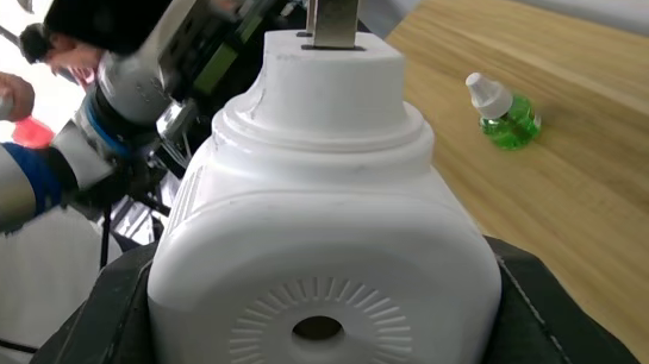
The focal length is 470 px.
### Could you tell me how long the white cap is in the real world?
A: 0.04 metres
B: 0.02 metres
C: 0.01 metres
A: 0.04 metres

### the white cap broader than 0.049 metres
A: Yes
B: No
B: No

### How long would a straight line from the white cap at (491, 99) to the green bottle at (510, 120) be? (Unit: m) A rough figure will do.
0.03 metres.

